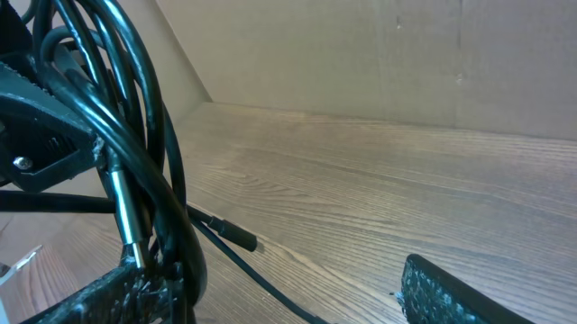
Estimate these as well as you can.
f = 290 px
- How far does the surface at (374, 26) lie from the point of view of this shot?
- ~55.5 centimetres.
- Need the camera-distance difference: the surface at (294, 157) minus the surface at (38, 165).
- ~57.3 centimetres.
- Can you tell how much farther the camera is from the surface at (22, 277) than from the surface at (375, 182)?
- ~18.2 centimetres.
- How far does the camera sit from the surface at (402, 138)?
- ~63.8 centimetres.
- what depth is the surface at (529, 22) at
- ~42.1 centimetres.
